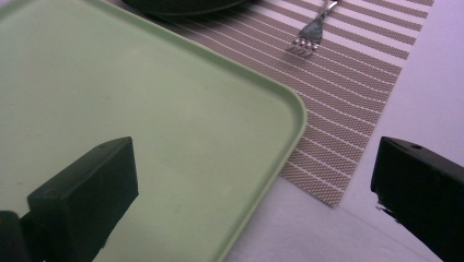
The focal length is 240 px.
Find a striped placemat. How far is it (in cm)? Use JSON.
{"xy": [341, 80], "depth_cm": 21.4}
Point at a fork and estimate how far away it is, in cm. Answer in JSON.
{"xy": [306, 42], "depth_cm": 23.7}
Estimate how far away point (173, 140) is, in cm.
19.5
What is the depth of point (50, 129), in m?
0.209
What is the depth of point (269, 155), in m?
0.182
